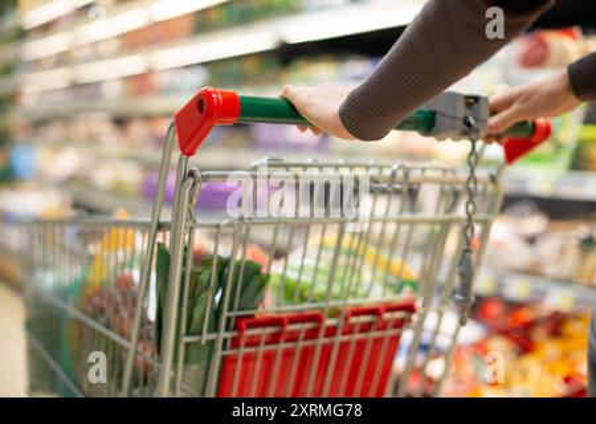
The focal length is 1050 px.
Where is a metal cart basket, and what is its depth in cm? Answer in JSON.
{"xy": [261, 276], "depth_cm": 149.9}
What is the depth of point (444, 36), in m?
1.214
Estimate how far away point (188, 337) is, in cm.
145.3
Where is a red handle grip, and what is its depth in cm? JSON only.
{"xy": [204, 117], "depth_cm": 132.0}
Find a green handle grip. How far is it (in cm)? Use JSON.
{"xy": [284, 111], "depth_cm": 137.6}
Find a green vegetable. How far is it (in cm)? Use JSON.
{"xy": [200, 304], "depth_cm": 144.7}
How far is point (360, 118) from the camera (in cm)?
129.3
